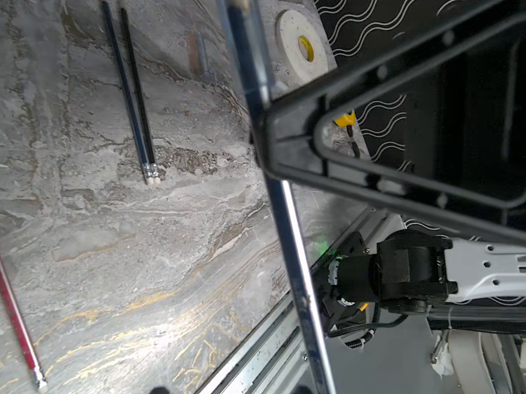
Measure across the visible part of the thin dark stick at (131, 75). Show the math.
Physical size ≈ 17.3 cm
Edges: (118, 4), (153, 183)
Size in the image = √((153 - 118)² + (183 - 4)²) = 182 px
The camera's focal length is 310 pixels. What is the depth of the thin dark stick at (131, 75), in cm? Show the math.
Distance = focal length × physical size / size in the image = 310 × 17.3 / 182 = 29.5 cm
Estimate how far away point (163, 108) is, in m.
0.324
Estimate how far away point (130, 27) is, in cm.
31.4
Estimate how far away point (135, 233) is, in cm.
28.3
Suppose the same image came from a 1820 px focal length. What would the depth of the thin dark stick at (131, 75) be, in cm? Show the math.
Distance = focal length × physical size / size in the image = 1820 × 17.3 / 182 = 173.0 cm
